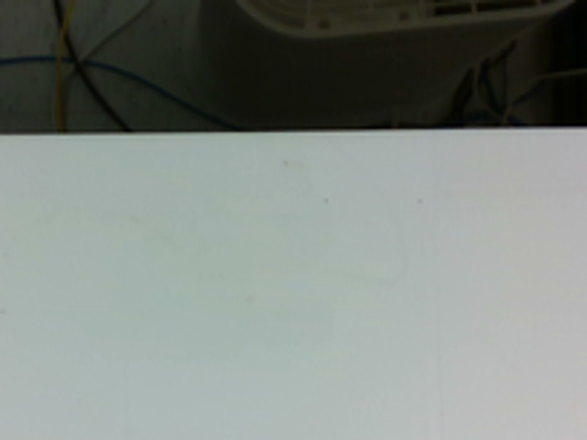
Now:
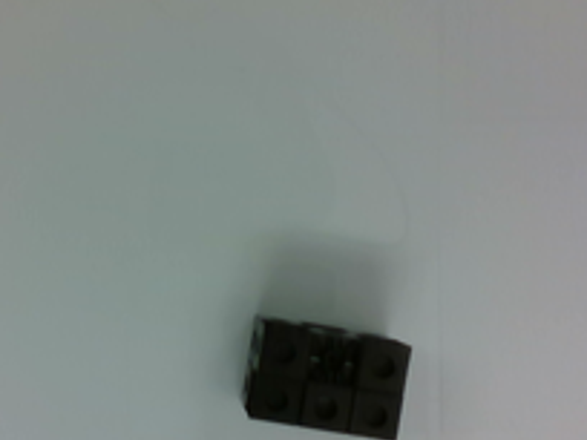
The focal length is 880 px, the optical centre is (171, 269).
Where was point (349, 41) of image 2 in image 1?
[355, 271]
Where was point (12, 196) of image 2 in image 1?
[20, 431]
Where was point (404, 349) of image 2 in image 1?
out of view
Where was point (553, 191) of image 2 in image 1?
[565, 419]
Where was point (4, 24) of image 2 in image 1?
[10, 259]
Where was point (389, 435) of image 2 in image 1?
out of view
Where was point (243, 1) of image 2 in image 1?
[248, 232]
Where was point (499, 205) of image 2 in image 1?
[510, 434]
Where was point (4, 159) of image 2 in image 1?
[11, 393]
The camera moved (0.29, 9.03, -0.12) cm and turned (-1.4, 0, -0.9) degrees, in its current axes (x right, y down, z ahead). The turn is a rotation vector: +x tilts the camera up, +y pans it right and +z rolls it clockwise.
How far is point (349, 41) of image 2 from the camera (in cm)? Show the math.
Match in image 1: (355, 271)
Lens distortion: small
Corrected for the turn = (355, 271) rotated by (1.4, 0, 0.9) degrees = (355, 252)
Shift in y = 252 - 41 = 211 px
Pixels from centre = 252 - 269 = -17 px
Depth = (focal length * move down - pixels from centre * move ahead) / shift = (880 * 9.03 - (-17) * (-0.12)) / 211 = (7946.4 - 2.04) / 211 = 7944.36 / 211 = 37.7 cm
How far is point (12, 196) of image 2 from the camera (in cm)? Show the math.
Match in image 1: (20, 431)
Lens distortion: small
Corrected for the turn = (20, 431) rotated by (1.4, 0, 0.9) degrees = (18, 406)
Shift in y = 406 - 196 = 210 px
Pixels from centre = 406 - 269 = 137 px
Depth = (focal length * move down - pixels from centre * move ahead) / shift = (880 * 9.03 - 137 * (-0.12)) / 210 = (7946.4 - (-16.44)) / 210 = 7962.84 / 210 = 37.9 cm
